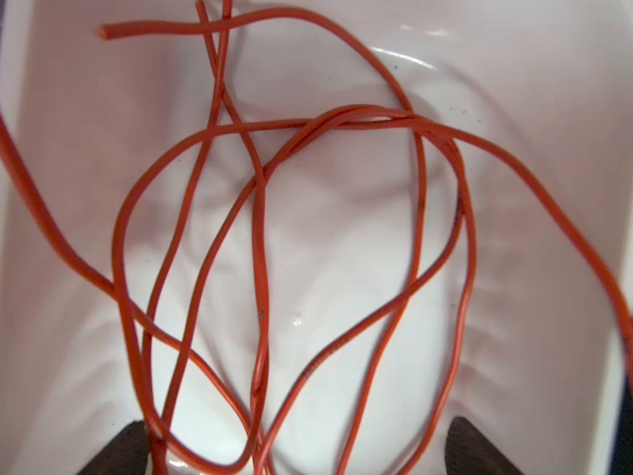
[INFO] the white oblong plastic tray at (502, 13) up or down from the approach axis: Up
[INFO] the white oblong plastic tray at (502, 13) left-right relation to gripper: Right
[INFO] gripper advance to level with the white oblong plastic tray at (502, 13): 2.5 in
